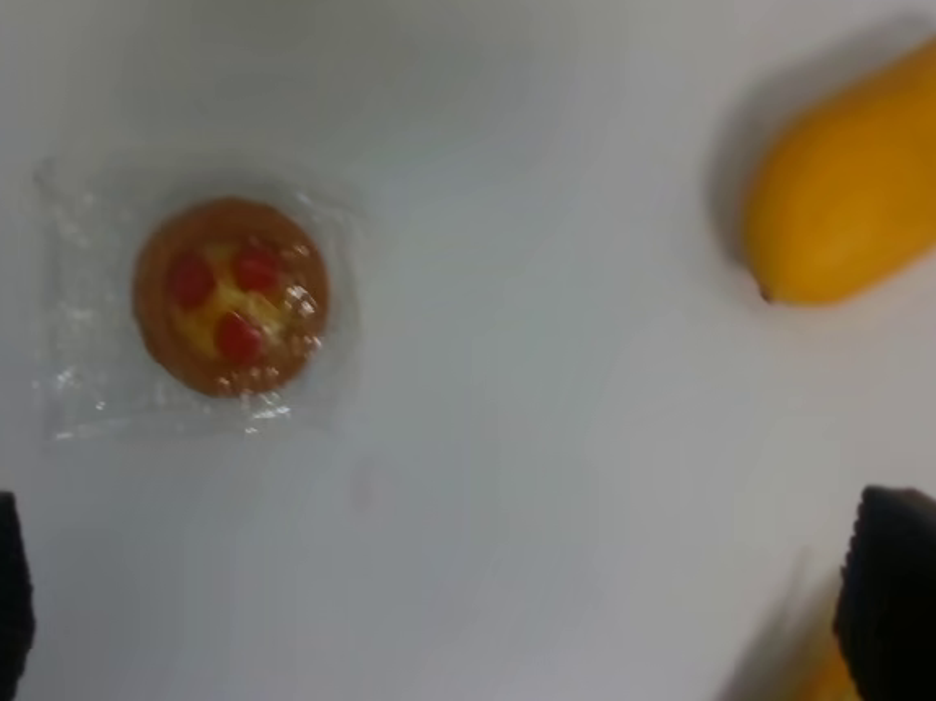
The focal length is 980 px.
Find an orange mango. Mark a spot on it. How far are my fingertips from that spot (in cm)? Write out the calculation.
Where the fingertips would meet: at (456, 568), depth: about 12.0 cm
Orange mango: at (855, 181), depth: about 32.0 cm
Ahead = object depth - fingertip depth = 32.0 - 12.0 = 20.0 cm
Right of the fingertips: about 13.7 cm
Down from the fingertips: about -7.4 cm
Total distance = sqrt(ahead^2 + right^2 + down^2) = sqrt(20.0^2 + 13.7^2 + (-7.4)^2) = 25.3 cm
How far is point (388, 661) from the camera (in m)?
0.378
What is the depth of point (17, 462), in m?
0.381
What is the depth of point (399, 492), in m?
0.383
